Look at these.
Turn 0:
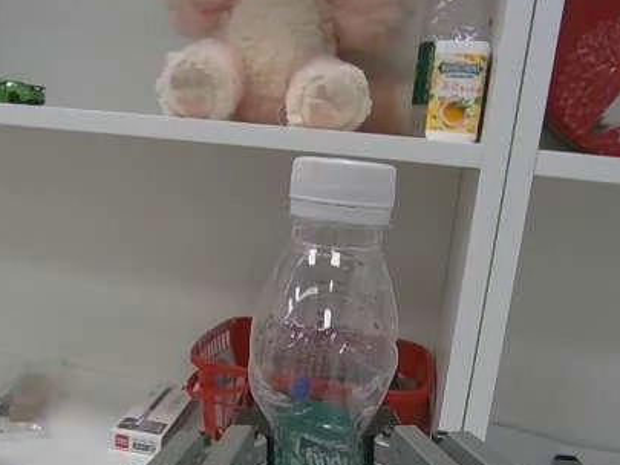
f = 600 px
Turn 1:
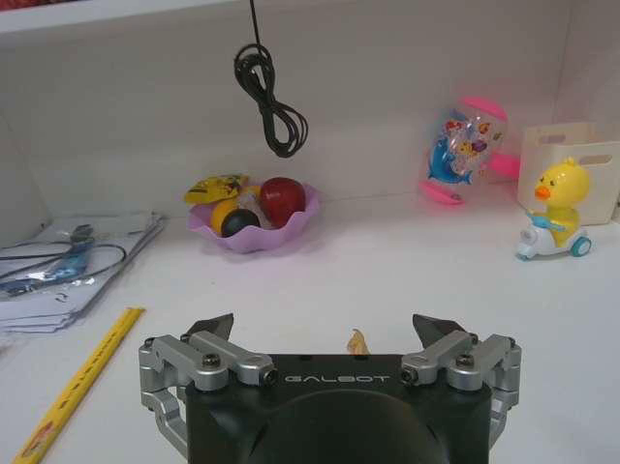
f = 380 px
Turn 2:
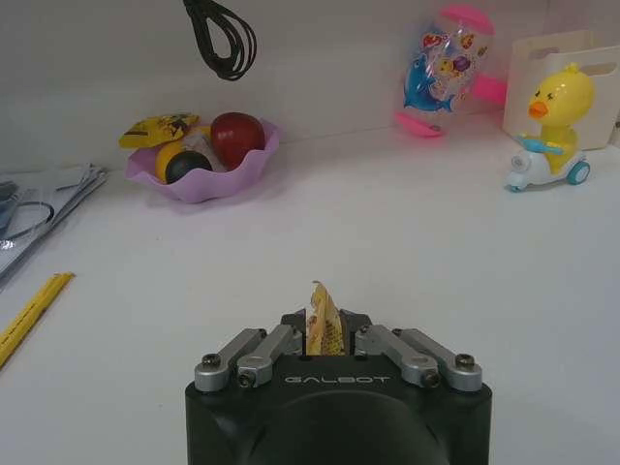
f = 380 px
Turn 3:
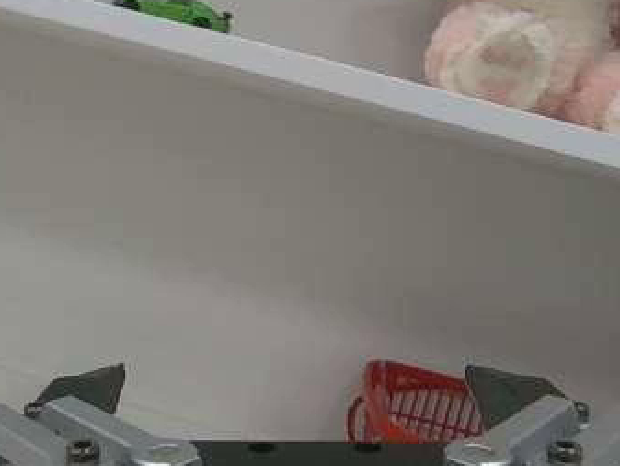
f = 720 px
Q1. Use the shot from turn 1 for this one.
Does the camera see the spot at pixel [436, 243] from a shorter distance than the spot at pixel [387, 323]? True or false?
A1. False.

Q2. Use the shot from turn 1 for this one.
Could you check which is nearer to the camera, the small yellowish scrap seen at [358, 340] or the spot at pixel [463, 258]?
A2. Going with the small yellowish scrap seen at [358, 340].

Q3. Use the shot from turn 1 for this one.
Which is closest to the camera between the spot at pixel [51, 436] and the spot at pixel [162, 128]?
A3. The spot at pixel [51, 436] is closest.

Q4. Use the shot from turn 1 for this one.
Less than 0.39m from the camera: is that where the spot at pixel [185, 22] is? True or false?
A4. False.

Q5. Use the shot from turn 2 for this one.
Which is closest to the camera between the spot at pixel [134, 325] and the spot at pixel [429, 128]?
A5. the spot at pixel [134, 325]

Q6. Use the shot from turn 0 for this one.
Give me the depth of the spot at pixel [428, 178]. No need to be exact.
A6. It's 0.70m away.

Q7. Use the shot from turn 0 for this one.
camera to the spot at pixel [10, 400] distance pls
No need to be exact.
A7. I'd say 0.66m.

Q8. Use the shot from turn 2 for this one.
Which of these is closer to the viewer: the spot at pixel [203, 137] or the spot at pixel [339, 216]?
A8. Closer: the spot at pixel [339, 216]

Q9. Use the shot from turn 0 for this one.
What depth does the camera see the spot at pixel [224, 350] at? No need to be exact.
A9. 0.70m, roughly.

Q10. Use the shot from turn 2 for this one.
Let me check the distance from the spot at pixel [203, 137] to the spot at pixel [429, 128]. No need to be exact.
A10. They're about 0.33m apart.

